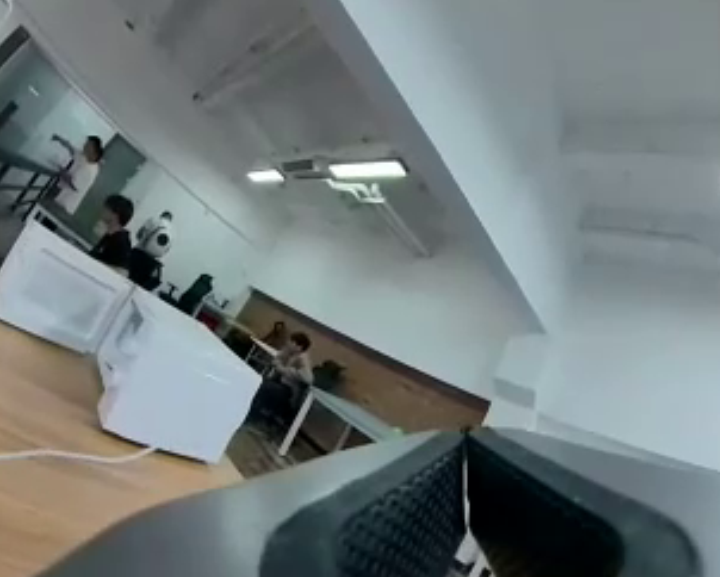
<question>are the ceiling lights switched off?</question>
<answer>No, the ceiling lights are on.</answer>
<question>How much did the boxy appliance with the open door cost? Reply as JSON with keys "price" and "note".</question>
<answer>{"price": null, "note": "can't tell the price from the photo"}</answer>
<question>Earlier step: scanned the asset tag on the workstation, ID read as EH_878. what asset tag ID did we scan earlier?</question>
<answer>EH_878</answer>
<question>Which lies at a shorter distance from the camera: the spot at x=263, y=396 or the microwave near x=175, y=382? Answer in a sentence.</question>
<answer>When the spot at x=263, y=396 and the microwave near x=175, y=382 are compared by distance to the camera, the closer is the microwave near x=175, y=382.</answer>
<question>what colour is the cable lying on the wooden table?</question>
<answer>The cable is white.</answer>
